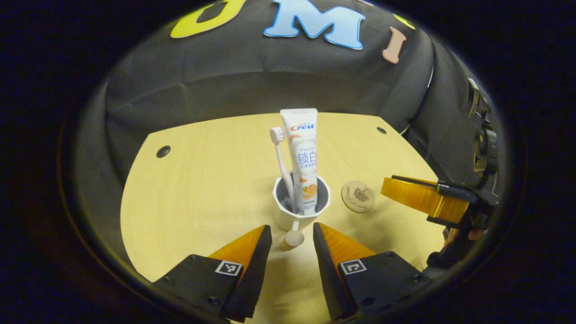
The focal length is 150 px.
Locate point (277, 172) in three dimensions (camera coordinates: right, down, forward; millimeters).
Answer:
(-26, 21, 356)

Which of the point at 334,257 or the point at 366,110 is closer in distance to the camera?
the point at 334,257

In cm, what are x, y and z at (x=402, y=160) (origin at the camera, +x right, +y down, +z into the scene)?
(47.7, -2.3, 45.6)

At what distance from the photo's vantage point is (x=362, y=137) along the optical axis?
0.522 meters

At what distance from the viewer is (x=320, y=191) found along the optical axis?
22.1 cm

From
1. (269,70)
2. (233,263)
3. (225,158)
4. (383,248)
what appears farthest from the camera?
(269,70)

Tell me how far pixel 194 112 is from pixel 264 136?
34.2cm

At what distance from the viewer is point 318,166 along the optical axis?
0.386m

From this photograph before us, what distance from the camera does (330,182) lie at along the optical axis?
1.154 ft

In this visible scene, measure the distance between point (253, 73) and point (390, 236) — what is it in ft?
2.377

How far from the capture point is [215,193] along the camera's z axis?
0.288m

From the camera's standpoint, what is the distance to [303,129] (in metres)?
0.163

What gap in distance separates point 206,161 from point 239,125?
0.695ft

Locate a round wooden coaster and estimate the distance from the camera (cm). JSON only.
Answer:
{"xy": [357, 196], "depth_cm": 32.3}

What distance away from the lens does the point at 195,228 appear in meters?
0.221

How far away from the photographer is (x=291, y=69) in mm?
442

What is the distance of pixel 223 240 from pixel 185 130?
480 millimetres

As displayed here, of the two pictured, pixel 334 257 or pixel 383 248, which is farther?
pixel 383 248

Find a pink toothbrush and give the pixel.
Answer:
(281, 157)
